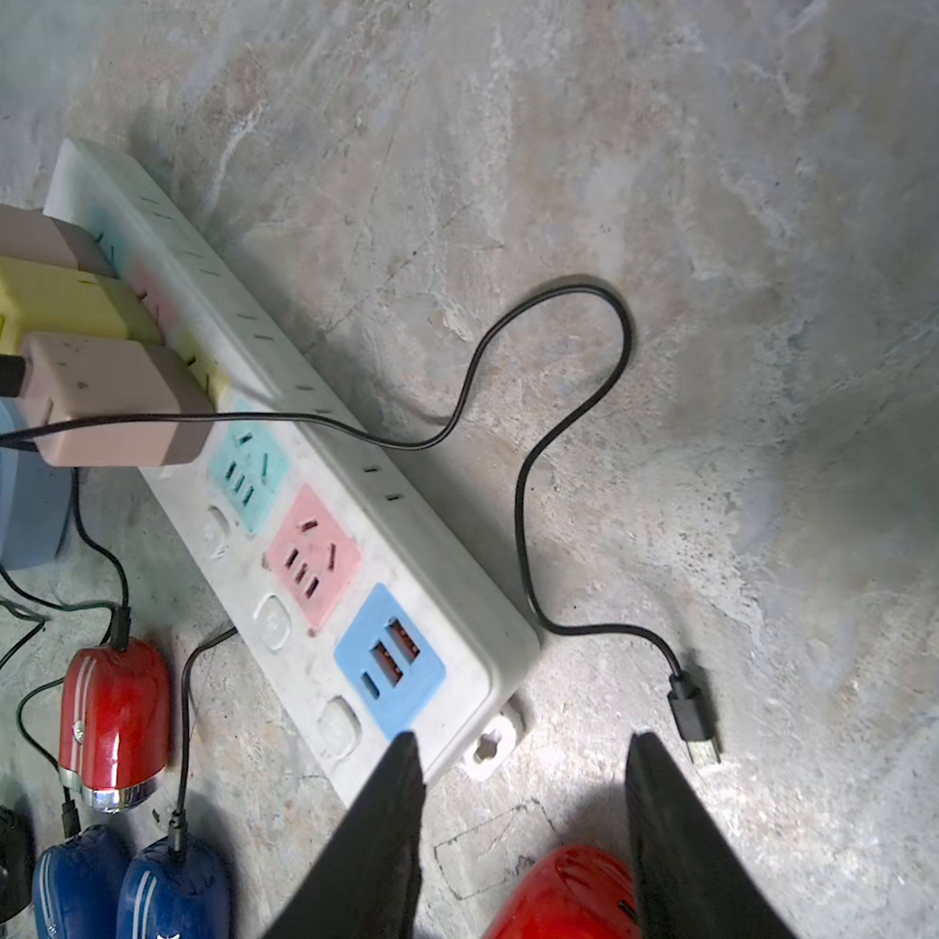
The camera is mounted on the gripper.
| claw tip to the pink adapter at x=90, y=375 distance (centimetres) | 18 |
| the white power strip at x=390, y=644 L-R distance from jaws (centimetres; positive means left) | +4 |
| remaining stroke from the jaw tips to the white power strip at x=390, y=644 (centimetres) | 6 |
